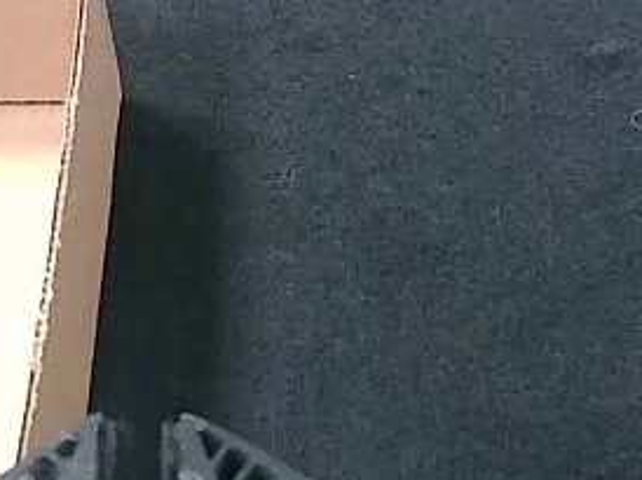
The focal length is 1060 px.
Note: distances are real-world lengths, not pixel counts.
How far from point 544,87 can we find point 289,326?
0.090 metres

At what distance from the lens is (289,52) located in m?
0.278

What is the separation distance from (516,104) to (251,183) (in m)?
0.067

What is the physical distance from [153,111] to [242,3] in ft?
0.139

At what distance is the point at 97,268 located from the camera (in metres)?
0.220

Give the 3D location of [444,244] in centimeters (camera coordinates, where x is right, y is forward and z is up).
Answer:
(2.7, 24.4, -0.1)

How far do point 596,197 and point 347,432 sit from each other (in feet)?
0.266

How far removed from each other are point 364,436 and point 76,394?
2.44 inches

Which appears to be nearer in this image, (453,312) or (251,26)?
(453,312)

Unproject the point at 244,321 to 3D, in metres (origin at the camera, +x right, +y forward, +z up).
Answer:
(-0.017, 0.233, -0.018)

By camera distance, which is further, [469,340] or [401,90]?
[401,90]

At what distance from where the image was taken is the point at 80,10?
22.2 cm

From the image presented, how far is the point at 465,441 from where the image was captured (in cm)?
21.7

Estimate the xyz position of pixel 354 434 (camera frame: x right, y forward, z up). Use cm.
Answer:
(0.7, 21.8, -4.0)

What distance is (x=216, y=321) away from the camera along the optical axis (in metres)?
0.233

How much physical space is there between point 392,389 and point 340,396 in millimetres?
11

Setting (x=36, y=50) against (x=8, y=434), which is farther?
(x=36, y=50)

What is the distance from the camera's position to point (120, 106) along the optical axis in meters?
0.267

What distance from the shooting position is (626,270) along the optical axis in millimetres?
239

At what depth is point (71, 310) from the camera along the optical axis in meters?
0.186

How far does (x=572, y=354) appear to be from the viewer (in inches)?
8.96
